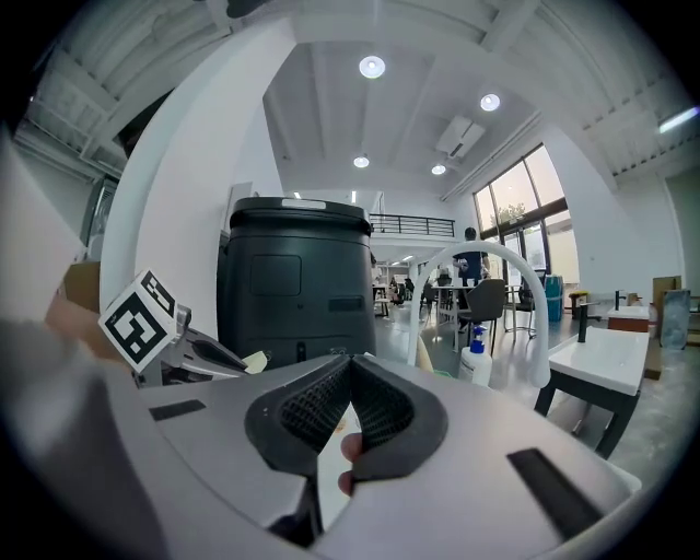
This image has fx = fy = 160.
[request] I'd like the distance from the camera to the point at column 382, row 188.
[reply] It's about 566 cm away.
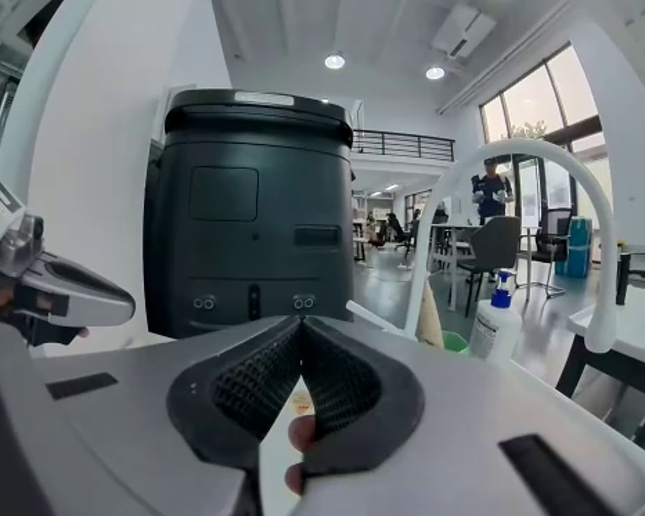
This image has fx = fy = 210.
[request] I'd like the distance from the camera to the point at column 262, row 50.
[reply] It's about 353 cm away.
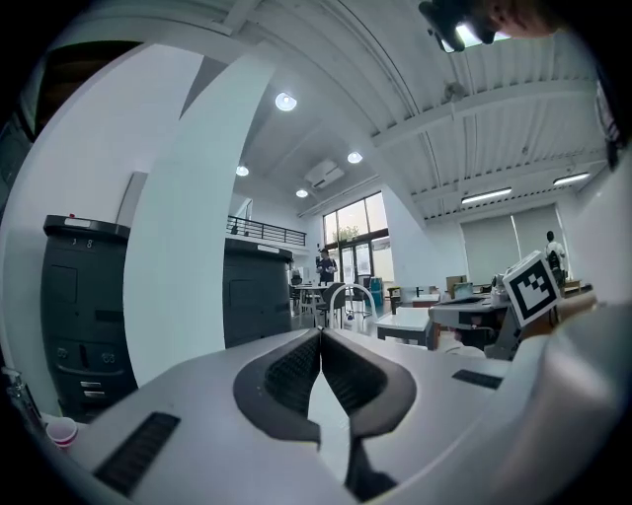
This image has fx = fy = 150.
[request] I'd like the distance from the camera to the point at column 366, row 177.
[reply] It's about 503 cm away.
